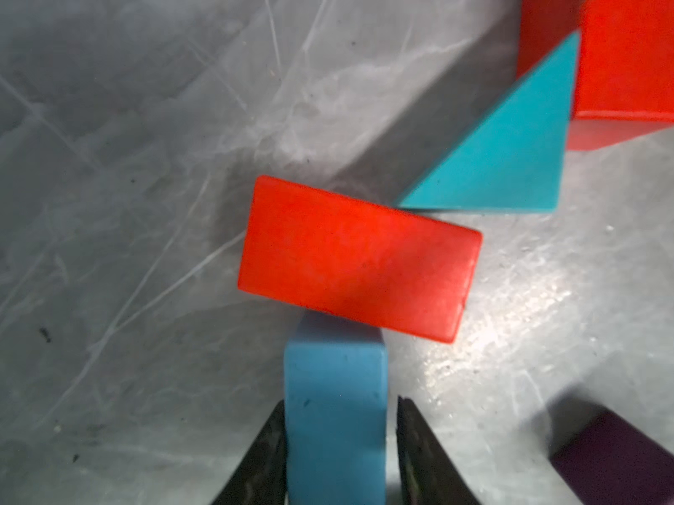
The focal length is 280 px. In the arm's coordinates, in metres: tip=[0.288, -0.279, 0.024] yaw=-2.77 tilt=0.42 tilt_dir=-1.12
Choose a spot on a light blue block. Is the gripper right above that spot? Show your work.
Light blue block: at (336, 356)
Where the gripper would land: (353, 413)
Error right in the image ≈ -0.003 m
Error up in the image ≈ 0.025 m
Image right, in the arm's axes = (cos(yaw), sin(yaw)) = (cos(-2.77), sin(-2.77)) = (-0.932, -0.363)
Image up, in the arm's axes = (-sin(yaw), cos(yaw)) = (0.363, -0.932)
Move = error right × image right + error up × image up = -0.003 × (-0.932, -0.363) + 0.025 × (0.363, -0.932) = (0.012, -0.022) m
New position = tip + move = (0.288, -0.279) + (0.012, -0.022) = (0.300, -0.301) m
Distance to move = √(0.012² + (-0.022)²) = 0.025 m
Lined up (within 0.02 m)? 0.025 ≥ 0.02, so no
